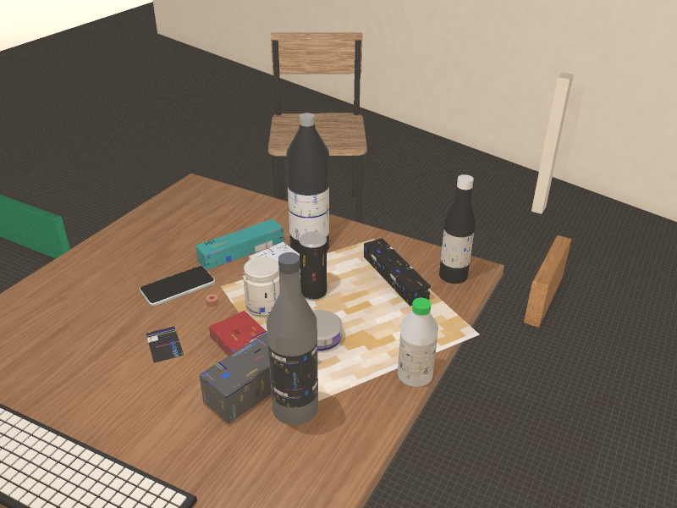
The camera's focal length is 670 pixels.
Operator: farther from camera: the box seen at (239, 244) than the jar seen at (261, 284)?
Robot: Yep
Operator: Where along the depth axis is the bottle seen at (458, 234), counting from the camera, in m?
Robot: Looks like 1.33m.
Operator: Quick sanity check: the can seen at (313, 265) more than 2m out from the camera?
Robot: Nope
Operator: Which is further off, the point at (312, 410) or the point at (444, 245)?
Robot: the point at (444, 245)
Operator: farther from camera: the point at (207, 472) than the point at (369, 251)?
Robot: Nope
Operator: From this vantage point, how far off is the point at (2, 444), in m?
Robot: Roughly 1.03m from the viewpoint.
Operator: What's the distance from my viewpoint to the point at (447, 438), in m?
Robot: I'd estimate 2.22m.
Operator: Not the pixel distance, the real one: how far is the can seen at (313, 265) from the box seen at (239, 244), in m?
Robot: Roughly 0.23m in a straight line.
